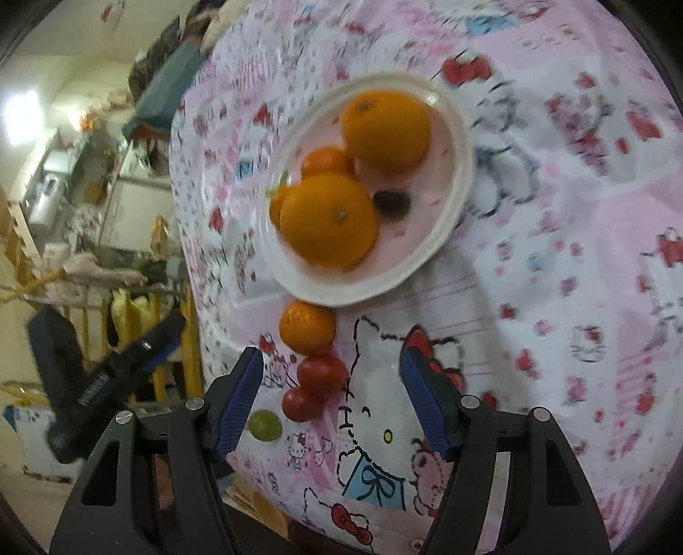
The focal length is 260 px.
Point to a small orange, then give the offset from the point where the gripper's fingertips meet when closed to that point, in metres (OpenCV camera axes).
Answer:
[307, 328], offset (-0.018, -0.006, 0.055)

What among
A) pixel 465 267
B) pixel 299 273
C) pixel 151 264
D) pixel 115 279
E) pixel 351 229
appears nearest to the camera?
pixel 465 267

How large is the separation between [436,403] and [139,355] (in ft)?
0.575

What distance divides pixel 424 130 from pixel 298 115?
163mm

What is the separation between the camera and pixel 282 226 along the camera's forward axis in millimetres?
171

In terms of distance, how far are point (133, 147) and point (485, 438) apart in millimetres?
3162

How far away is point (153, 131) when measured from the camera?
383 mm

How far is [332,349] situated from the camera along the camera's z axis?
0.198 metres

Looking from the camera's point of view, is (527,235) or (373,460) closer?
(527,235)

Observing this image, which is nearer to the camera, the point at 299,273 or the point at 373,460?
the point at 373,460

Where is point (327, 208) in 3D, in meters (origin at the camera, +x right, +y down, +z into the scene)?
(-0.002, -0.044, 0.149)

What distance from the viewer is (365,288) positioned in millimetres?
158

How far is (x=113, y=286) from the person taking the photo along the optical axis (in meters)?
1.060

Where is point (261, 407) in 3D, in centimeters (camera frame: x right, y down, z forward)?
(-7.0, 12.4, 23.9)

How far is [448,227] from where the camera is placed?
0.125 meters

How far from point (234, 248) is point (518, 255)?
27.6 centimetres

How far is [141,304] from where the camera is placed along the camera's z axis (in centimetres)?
158.0

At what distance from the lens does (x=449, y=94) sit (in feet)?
0.407
